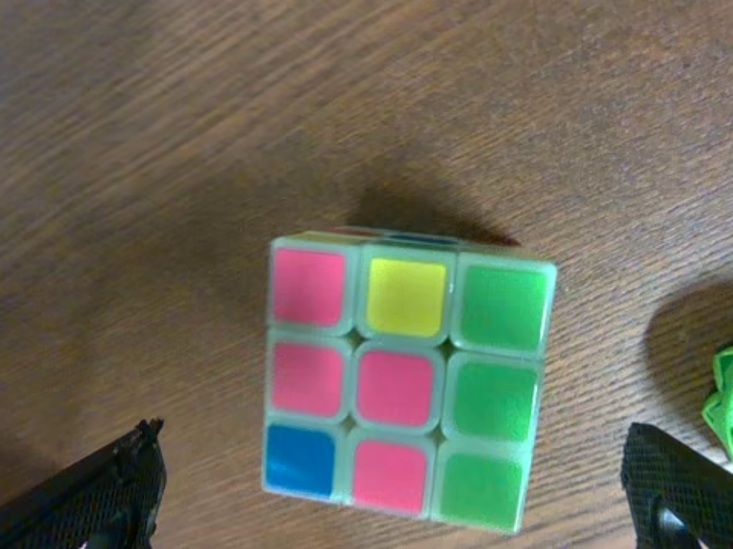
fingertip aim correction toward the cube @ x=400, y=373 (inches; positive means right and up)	0.2, 0.4
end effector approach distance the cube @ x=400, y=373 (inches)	0.4
